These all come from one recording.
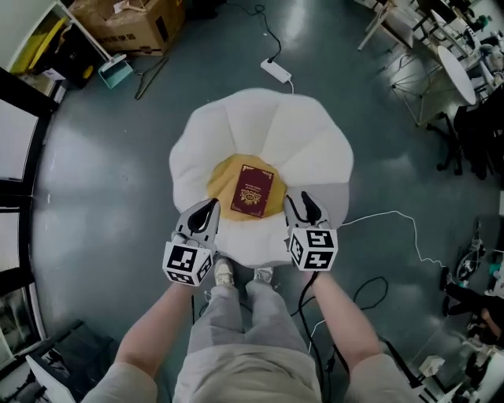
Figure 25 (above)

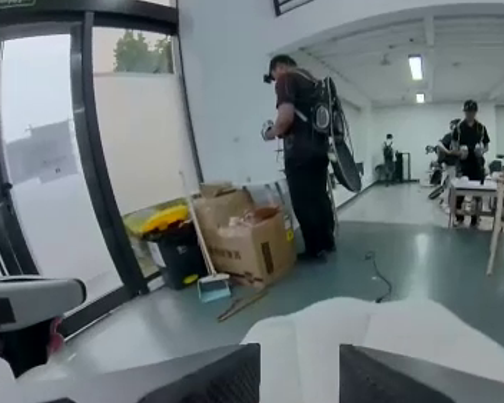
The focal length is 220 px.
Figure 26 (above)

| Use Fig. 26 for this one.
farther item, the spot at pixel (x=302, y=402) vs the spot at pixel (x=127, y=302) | The spot at pixel (x=127, y=302). |
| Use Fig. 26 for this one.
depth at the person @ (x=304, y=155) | 1.66 metres. |
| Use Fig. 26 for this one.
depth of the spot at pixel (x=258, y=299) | 1.46 metres. |
